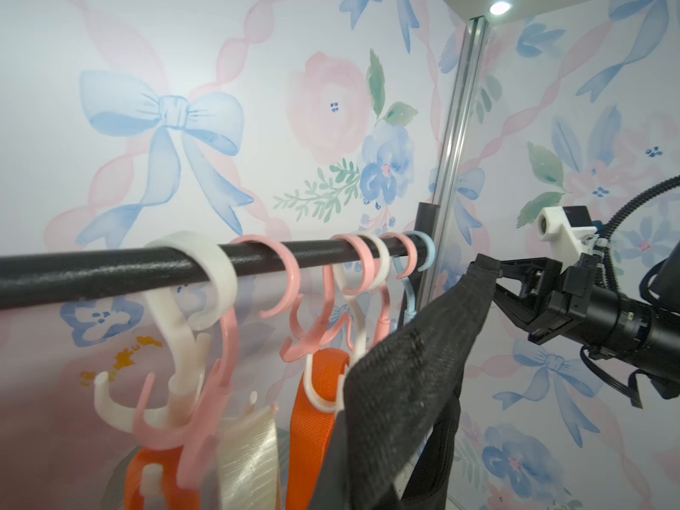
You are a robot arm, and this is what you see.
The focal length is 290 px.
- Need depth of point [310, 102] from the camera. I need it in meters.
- That's 0.397 m.
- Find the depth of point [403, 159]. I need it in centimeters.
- Approximately 54.9 cm.
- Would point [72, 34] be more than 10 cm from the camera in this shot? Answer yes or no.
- yes
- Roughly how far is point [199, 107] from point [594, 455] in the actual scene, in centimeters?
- The distance is about 78.2 cm.
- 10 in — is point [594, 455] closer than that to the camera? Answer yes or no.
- no
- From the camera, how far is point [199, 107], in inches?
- It's roughly 12.4 in from the lens.
